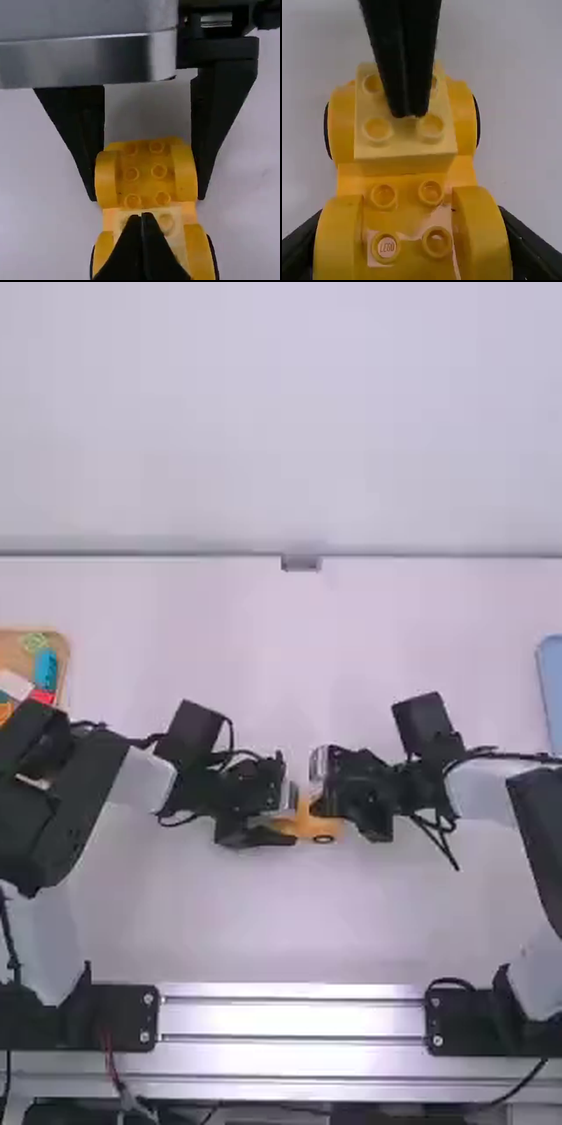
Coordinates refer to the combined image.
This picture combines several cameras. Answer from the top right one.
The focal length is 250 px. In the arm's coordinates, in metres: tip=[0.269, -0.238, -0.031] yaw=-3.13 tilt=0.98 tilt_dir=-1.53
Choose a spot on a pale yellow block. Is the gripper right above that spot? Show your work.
Pale yellow block: pixel (405, 132)
Where the gripper would land: (412, 220)
Offset right in the image: about 0.000 m
Offset up in the image: about 0.021 m
Image right, in the arm's axes = (cos(yaw), sin(yaw)) = (cos(-3.13), sin(-3.13)) = (-1.000, -0.012)
Image up, in the arm's axes = (-sin(yaw), cos(yaw)) = (0.012, -1.000)
Move = offset right * image right + offset up * image up = 0.000 * (-1.000, -0.012) + 0.021 * (0.012, -1.000) = (0.000, -0.021) m
New position = tip + move = (0.269, -0.238) + (0.000, -0.021) = (0.269, -0.259) m
Distance to move = sqrt(0.000^2 + (-0.021)^2) = 0.021 m
Lined up (within 0.02 m)? 0.021 >= 0.02, so no
